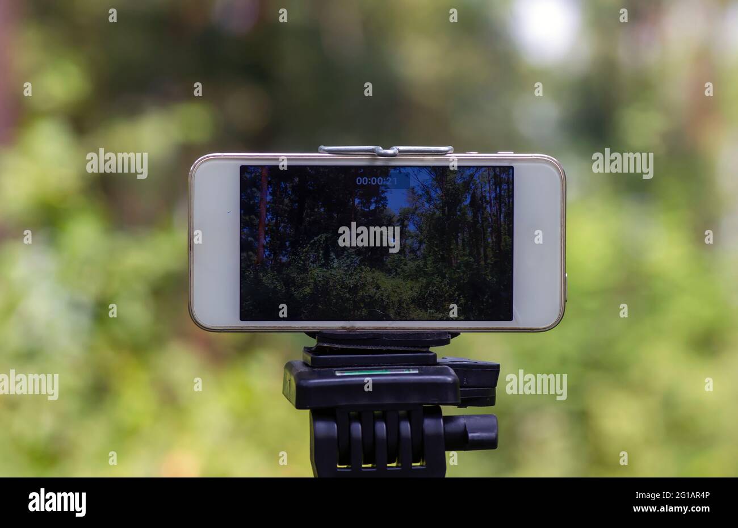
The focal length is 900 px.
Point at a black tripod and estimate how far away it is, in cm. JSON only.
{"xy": [390, 402], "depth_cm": 32.3}
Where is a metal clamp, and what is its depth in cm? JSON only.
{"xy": [384, 150], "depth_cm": 33.0}
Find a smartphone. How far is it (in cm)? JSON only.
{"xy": [378, 241], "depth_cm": 32.9}
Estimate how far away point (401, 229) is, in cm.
33.0
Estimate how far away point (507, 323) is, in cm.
33.6
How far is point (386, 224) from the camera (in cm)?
33.0
